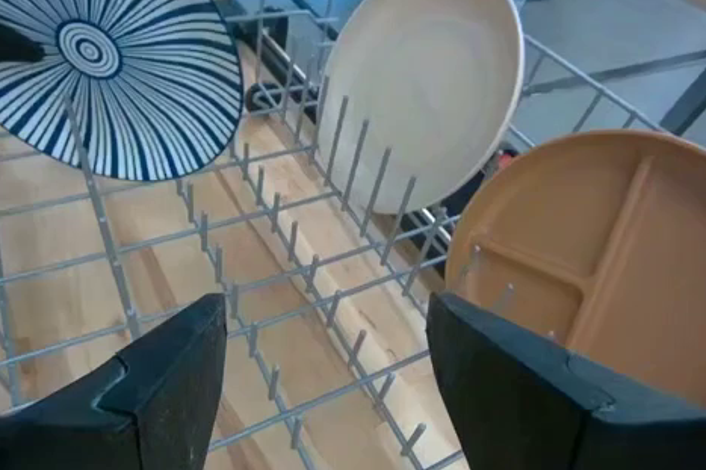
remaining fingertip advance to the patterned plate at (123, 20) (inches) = 10
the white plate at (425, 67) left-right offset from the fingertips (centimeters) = 10 to the right
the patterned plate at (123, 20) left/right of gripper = left
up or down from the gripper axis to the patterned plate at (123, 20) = up
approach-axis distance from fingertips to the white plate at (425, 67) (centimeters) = 33
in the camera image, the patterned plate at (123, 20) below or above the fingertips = above
